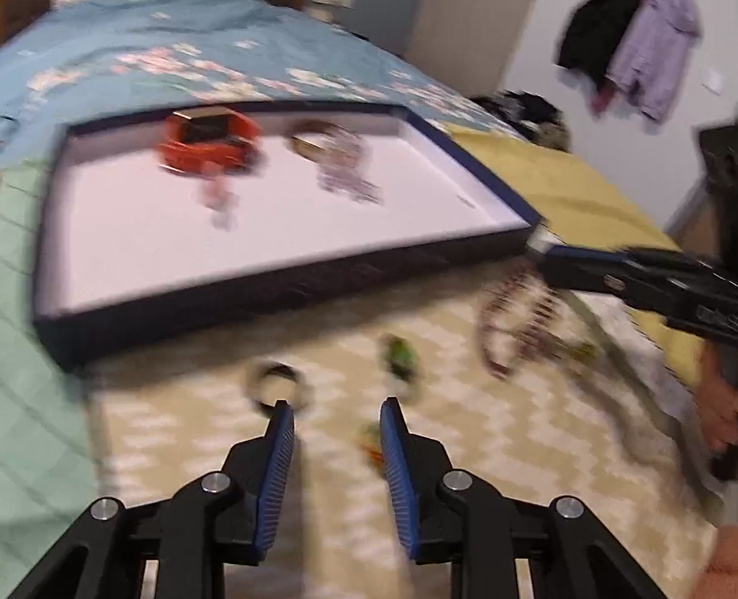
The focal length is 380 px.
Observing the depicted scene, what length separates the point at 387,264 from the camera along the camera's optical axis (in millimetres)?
179

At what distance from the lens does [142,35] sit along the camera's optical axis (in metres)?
0.690

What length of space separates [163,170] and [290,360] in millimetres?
163

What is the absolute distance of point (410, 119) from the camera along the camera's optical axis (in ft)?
1.083

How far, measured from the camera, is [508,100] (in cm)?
154.0

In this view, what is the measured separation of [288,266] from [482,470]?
0.114 metres

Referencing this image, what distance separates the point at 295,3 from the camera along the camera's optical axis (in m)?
1.660

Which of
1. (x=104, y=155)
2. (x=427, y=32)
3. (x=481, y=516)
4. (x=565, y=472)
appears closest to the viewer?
(x=481, y=516)

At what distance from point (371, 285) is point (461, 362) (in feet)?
0.190

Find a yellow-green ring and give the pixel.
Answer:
(369, 450)

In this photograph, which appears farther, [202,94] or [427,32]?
[427,32]

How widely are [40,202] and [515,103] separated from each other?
1.849 meters

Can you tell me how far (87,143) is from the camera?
195 millimetres

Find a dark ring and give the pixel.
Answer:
(279, 386)

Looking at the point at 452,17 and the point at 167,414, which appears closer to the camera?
the point at 167,414

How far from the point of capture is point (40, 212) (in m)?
0.124

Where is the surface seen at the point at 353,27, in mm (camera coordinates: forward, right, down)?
(2034, -56, -1814)

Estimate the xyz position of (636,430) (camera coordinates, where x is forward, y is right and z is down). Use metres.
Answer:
(0.178, 0.166, 0.077)

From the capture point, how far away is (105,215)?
0.171 meters

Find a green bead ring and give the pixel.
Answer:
(401, 358)
